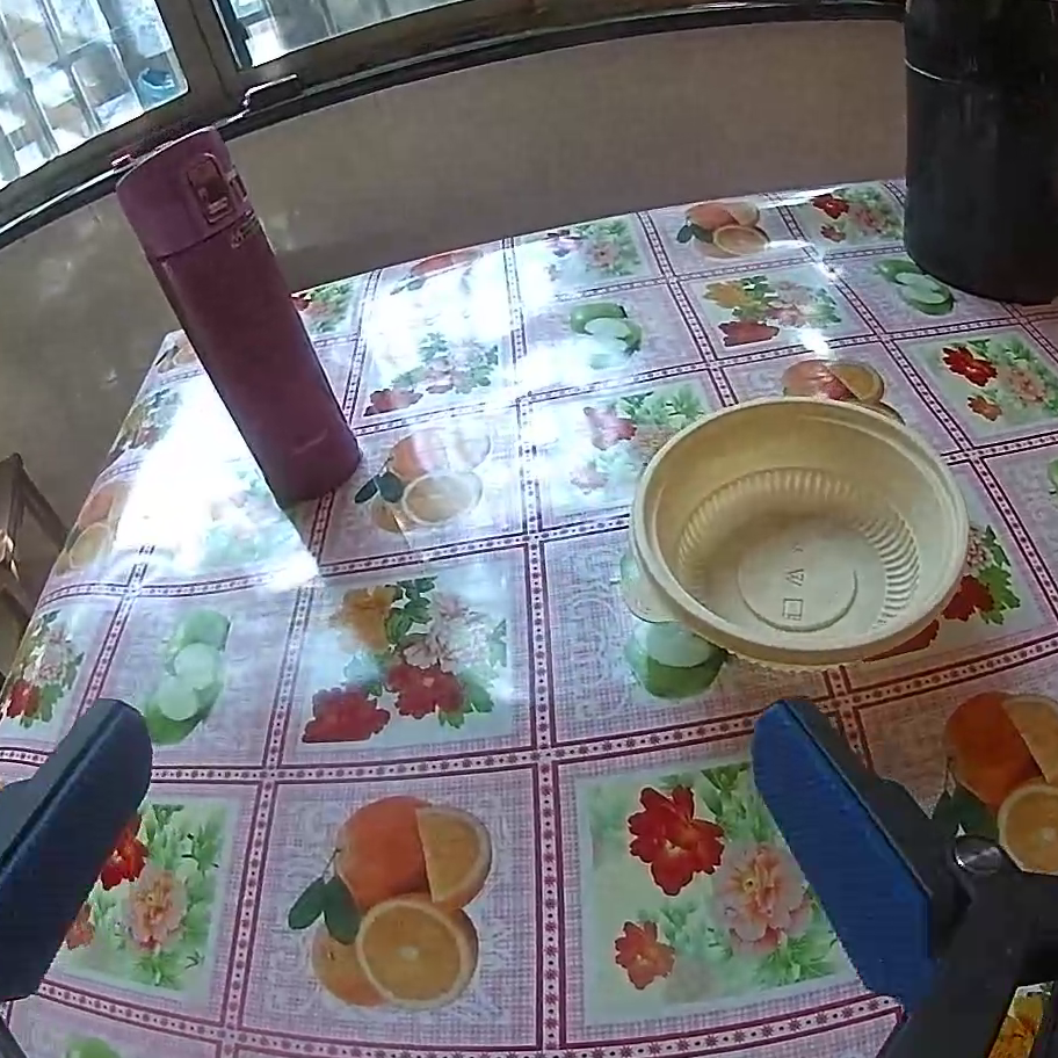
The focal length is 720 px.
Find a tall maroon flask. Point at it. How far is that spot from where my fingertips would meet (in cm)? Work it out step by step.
Where the fingertips would meet: at (447, 681), depth ≈ 13.1 cm
Tall maroon flask: at (237, 314), depth ≈ 36.3 cm
Forward = object depth − fingertip depth = 36.3 − 13.1 = 23.2 cm
Right of the fingertips ≈ -11.3 cm
Down from the fingertips ≈ -13.0 cm
Total distance = √(forward² + right² + down²) = √(23.2² + (-11.3)² + (-13.0)²) = 28.9 cm
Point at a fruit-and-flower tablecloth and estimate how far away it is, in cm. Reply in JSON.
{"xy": [440, 848], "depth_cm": 25.6}
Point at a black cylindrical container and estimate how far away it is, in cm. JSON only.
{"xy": [991, 129], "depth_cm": 32.9}
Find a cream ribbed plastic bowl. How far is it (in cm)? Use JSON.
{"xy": [799, 535], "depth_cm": 31.1}
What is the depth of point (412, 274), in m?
0.616
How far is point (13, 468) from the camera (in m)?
1.239
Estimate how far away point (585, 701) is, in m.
0.287
